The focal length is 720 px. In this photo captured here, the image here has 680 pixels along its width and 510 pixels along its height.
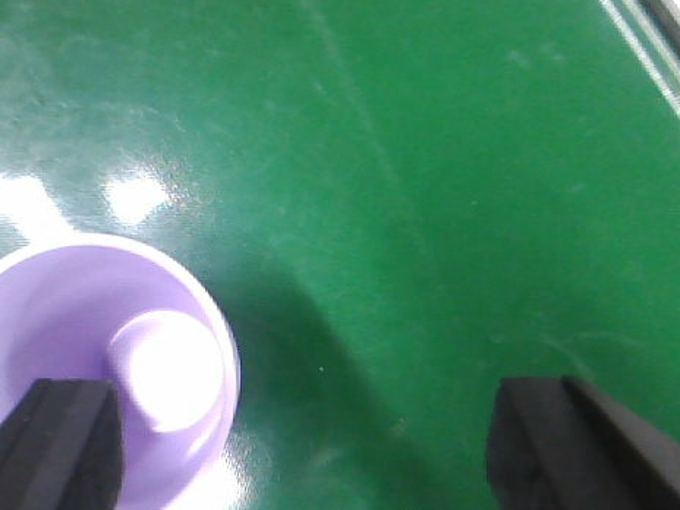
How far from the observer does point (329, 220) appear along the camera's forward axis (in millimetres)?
296

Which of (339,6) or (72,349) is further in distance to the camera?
(339,6)

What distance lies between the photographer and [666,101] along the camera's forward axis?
309 mm

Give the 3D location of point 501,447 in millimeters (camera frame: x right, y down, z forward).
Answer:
(25, 30, 115)

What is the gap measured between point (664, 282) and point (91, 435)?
0.854 ft

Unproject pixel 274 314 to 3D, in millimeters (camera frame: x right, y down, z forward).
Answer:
(-26, 24, 291)

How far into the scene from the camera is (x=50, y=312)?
222 millimetres

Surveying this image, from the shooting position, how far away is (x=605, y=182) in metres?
0.304

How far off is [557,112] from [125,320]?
0.195 m

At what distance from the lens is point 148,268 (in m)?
0.210

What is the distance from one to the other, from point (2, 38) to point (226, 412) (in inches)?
8.13

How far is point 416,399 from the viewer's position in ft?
0.953

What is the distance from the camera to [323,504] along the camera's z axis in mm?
284

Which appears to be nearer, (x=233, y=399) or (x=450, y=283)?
(x=233, y=399)

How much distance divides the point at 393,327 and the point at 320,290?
3.3 centimetres

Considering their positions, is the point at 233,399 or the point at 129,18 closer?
the point at 233,399

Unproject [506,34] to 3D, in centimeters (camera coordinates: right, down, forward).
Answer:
(7.0, -9.3, 30.8)

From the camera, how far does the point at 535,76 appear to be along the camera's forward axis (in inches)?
12.09

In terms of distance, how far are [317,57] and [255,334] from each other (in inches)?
4.66

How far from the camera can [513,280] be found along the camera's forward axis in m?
0.298

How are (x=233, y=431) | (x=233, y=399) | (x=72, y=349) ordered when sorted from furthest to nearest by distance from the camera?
(x=233, y=431), (x=72, y=349), (x=233, y=399)

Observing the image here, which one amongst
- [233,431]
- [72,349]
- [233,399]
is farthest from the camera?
[233,431]
